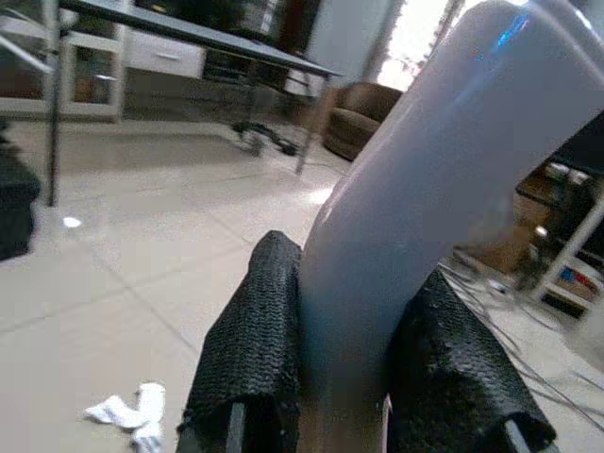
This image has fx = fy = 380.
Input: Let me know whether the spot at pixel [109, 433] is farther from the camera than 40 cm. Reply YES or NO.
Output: YES.
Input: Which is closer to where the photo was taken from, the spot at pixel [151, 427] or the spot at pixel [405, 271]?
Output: spot at pixel [405, 271]
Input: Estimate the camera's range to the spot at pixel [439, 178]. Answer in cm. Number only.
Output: 6.0
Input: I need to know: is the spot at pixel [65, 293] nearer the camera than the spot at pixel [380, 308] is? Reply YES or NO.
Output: NO.
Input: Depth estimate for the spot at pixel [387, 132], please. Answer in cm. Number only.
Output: 6.7
